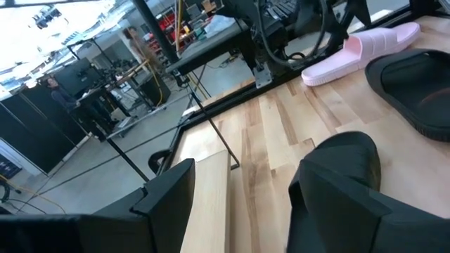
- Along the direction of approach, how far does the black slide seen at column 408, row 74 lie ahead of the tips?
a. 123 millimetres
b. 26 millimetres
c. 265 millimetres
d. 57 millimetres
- c.
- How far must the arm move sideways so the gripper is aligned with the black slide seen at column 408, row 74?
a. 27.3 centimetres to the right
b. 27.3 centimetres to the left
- a.
